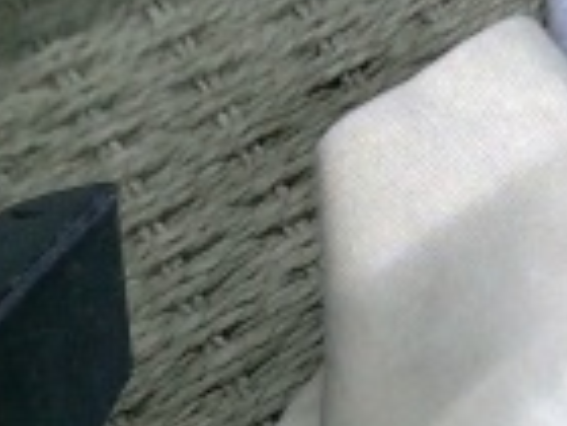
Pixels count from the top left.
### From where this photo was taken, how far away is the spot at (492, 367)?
146 mm.

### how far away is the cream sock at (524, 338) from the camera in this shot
147 mm.

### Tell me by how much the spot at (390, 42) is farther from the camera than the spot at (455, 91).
48 mm.

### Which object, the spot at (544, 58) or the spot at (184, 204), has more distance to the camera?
The spot at (184, 204).

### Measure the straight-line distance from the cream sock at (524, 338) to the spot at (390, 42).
88 mm.

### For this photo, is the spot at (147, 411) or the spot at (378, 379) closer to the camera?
The spot at (378, 379).

